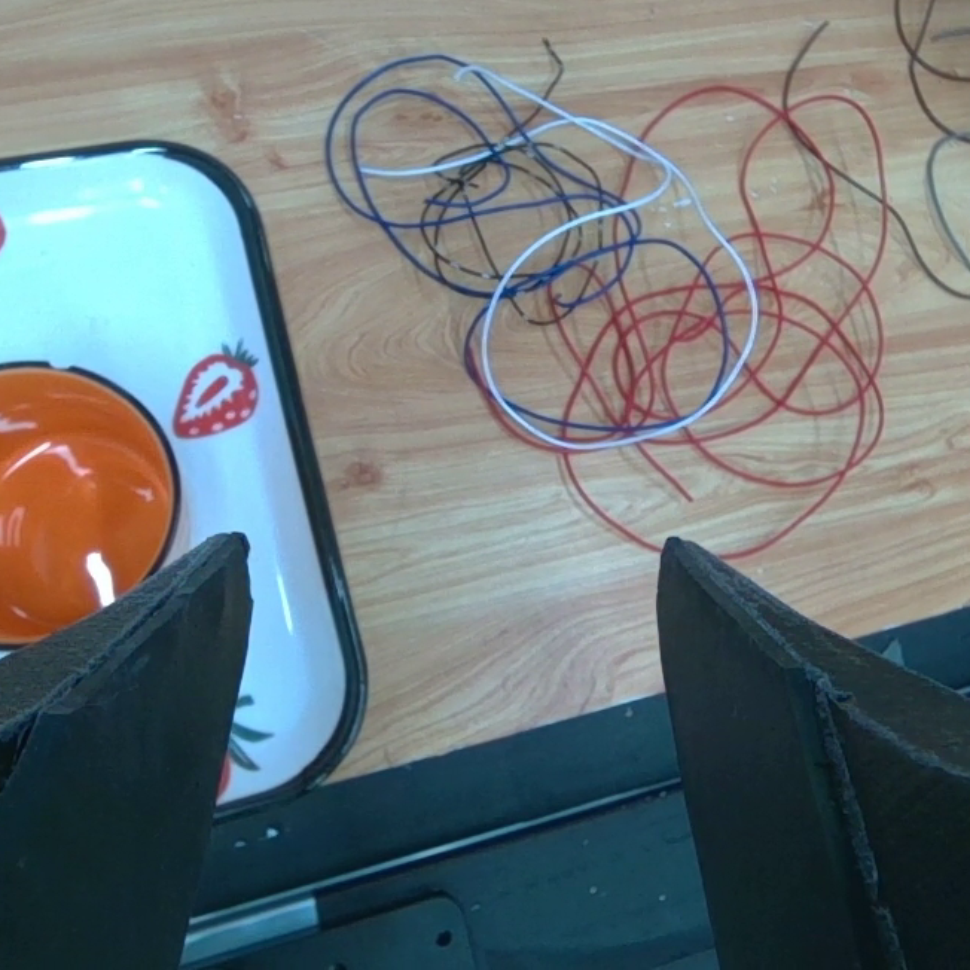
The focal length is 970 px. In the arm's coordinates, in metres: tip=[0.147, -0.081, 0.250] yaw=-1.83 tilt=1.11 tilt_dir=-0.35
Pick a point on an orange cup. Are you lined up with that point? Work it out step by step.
Orange cup: at (20, 506)
Going straight down, the gripper lands at: (346, 626)
Error right in the image ≈ -0.121 m
Error up in the image ≈ 0.039 m
Image right, in the arm's axes = (cos(yaw), sin(yaw)) = (cos(-1.83), sin(-1.83)) = (-0.256, -0.967)
Image up, in the arm's axes = (-sin(yaw), cos(yaw)) = (0.967, -0.256)
Move = error right · image right + error up · image up = -0.121 · (-0.256, -0.967) + 0.039 · (0.967, -0.256) = (0.069, 0.107) m
Target = tip + move = (0.147, -0.081) + (0.069, 0.107) = (0.216, 0.026) m
Distance to move = √(0.069² + 0.107²) = 0.127 m
Lined up (within 0.02 m)? 0.127 ≥ 0.02, so no
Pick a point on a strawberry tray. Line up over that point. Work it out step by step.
Strawberry tray: at (165, 234)
Going straight down, the gripper lands at: (346, 626)
Error right in the image ≈ -0.080 m
Error up in the image ≈ 0.157 m
Image right, in the arm's axes = (cos(yaw), sin(yaw)) = (cos(-1.83), sin(-1.83)) = (-0.256, -0.967)
Image up, in the arm's axes = (-sin(yaw), cos(yaw)) = (0.967, -0.256)
Move = error right · image right + error up · image up = -0.080 · (-0.256, -0.967) + 0.157 · (0.967, -0.256) = (0.172, 0.037) m
Target = tip + move = (0.147, -0.081) + (0.172, 0.037) = (0.319, -0.044) m
Distance to move = √(0.172² + 0.037²) = 0.176 m
Already lined up (within 0.02 m)? 0.176 ≥ 0.02, so no
